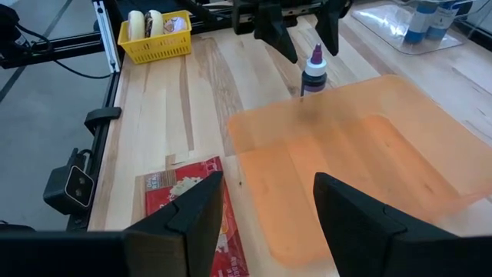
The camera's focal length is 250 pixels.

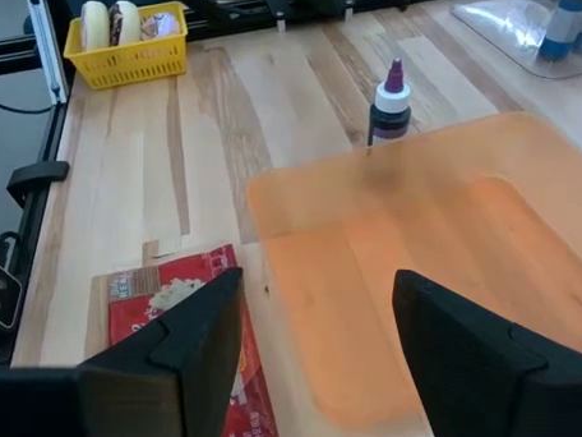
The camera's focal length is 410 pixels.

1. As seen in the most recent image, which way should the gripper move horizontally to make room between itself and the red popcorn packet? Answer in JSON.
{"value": "right"}
